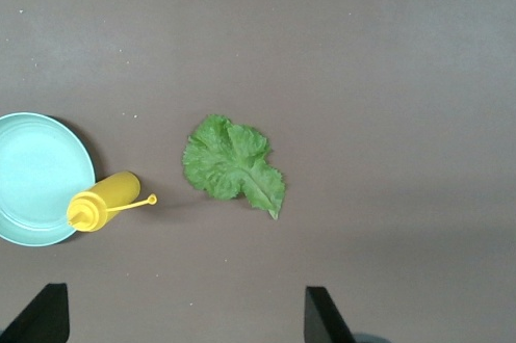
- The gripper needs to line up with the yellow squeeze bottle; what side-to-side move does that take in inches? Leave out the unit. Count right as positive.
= -4.9
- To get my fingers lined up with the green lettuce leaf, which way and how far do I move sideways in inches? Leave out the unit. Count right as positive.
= 1.0
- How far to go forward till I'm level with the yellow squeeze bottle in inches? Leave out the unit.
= 11.0
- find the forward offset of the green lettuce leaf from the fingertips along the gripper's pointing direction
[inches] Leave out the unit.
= 15.9
